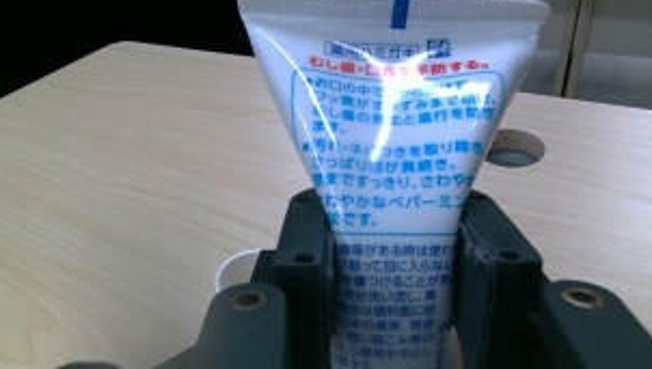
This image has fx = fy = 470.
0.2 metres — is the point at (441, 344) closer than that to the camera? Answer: Yes.
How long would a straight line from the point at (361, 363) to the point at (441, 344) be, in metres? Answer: 0.016 metres.
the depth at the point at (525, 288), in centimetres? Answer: 7.4 centimetres.
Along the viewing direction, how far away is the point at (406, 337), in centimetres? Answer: 8.7 centimetres.
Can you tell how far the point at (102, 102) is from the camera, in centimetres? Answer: 50.9 centimetres.
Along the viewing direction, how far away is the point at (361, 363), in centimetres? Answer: 8.8 centimetres.
